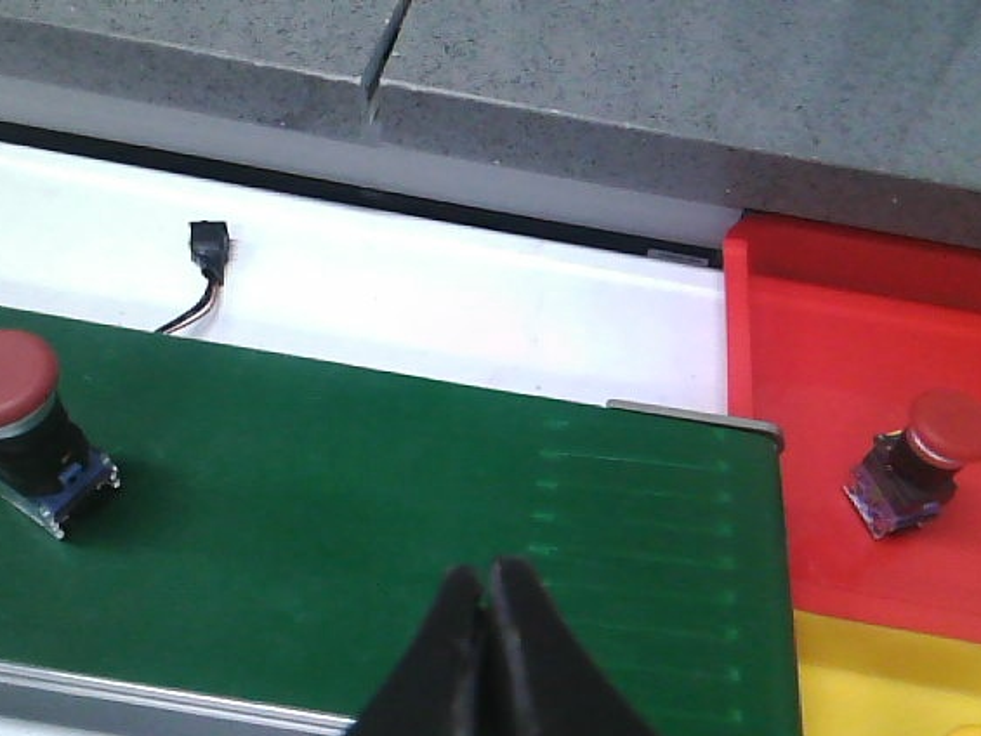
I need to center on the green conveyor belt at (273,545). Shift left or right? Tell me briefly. Left, I think.
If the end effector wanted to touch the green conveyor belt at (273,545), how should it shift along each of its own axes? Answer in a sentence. Move the gripper 8.4 centimeters left, 9.6 centimeters down and 18.7 centimeters forward.
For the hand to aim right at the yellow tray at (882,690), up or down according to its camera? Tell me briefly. Direction: down.
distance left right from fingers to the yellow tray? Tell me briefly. 17.2 centimeters right, approximately.
